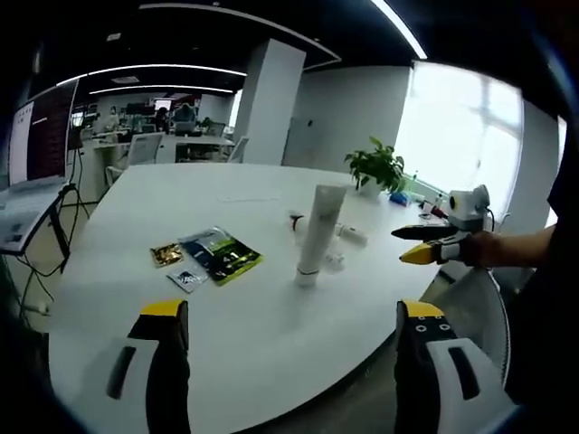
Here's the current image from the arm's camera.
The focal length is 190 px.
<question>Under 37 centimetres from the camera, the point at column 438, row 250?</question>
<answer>Yep.</answer>
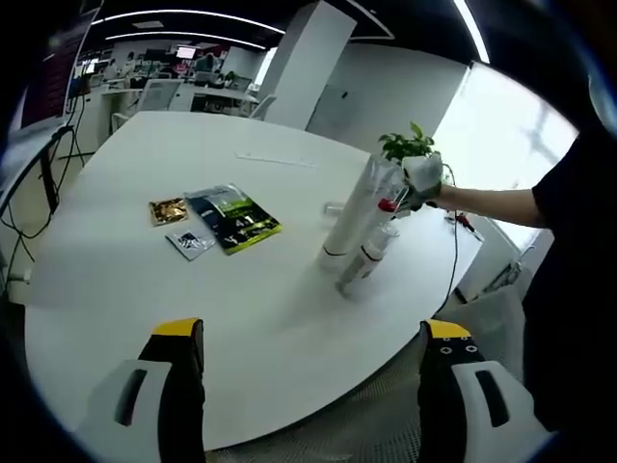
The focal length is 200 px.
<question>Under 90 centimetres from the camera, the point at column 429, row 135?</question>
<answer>Nope.</answer>
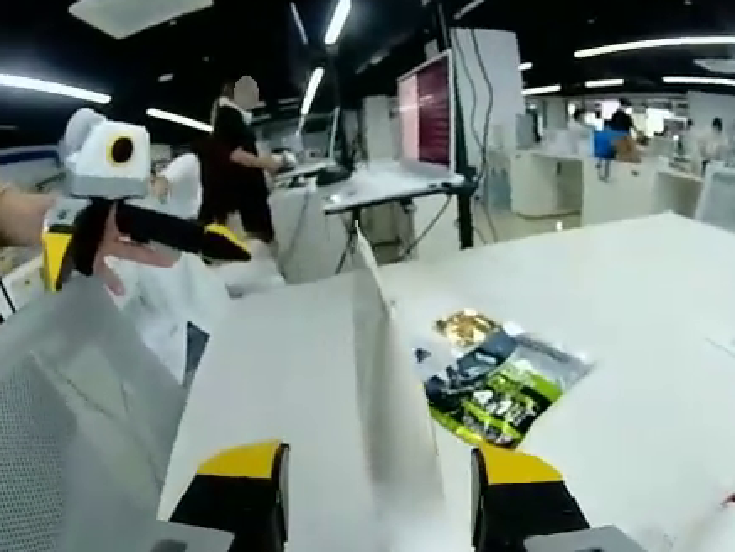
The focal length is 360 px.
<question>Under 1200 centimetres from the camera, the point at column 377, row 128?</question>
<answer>Yep.</answer>
